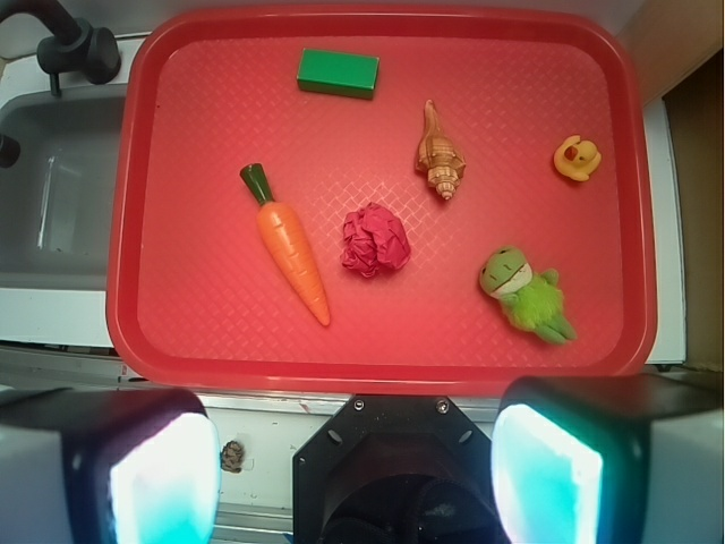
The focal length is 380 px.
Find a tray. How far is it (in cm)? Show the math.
Position in the image: (204, 329)
Opposite edges: (116, 194), (650, 205)
Apparent span = √((650 - 116)² + (205 - 194)²) = 534 px
Real span ≈ 41.5 cm
Depth = focal length · real span / apparent span = 380 · 41.5 / 534 = 29.5 cm
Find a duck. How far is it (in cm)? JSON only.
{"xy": [577, 158], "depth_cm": 27.5}
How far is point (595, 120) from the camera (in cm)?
29.2
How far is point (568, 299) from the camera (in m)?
0.277
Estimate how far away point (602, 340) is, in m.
0.274
